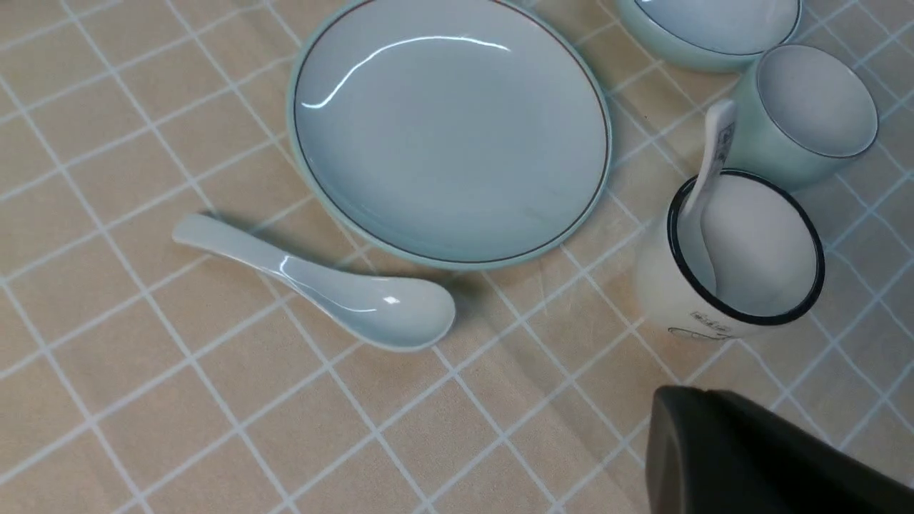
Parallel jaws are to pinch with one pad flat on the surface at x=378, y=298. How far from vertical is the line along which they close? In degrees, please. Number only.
25
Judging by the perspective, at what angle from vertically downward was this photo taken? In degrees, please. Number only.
25
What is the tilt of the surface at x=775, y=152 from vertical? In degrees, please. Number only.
6
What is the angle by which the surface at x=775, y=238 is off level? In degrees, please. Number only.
67
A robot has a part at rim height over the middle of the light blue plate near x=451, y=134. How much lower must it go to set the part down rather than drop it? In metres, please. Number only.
0.014
